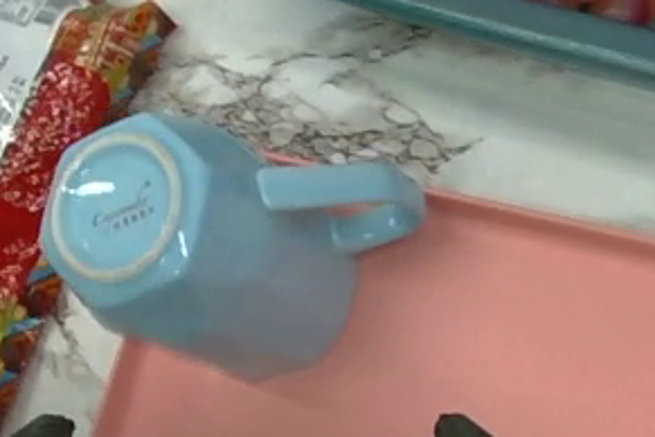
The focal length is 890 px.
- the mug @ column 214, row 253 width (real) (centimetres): 7.2
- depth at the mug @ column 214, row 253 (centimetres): 26.5
